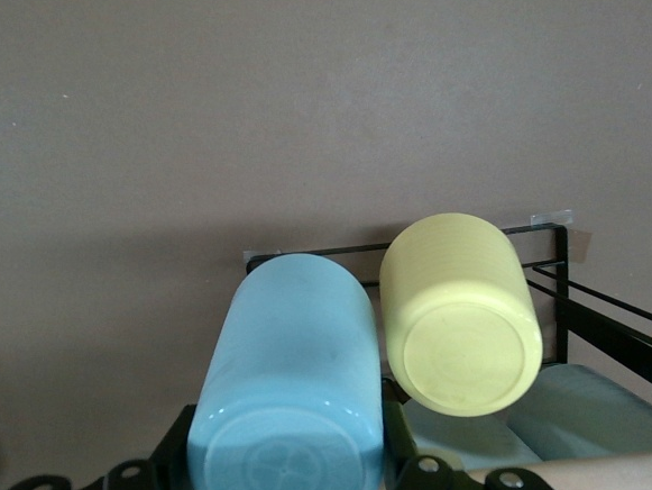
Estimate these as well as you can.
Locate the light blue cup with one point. (290, 389)
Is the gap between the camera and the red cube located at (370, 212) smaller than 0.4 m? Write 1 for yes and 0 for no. No red cube in this image.
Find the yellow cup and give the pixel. (464, 320)
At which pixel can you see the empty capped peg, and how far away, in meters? Not visible.
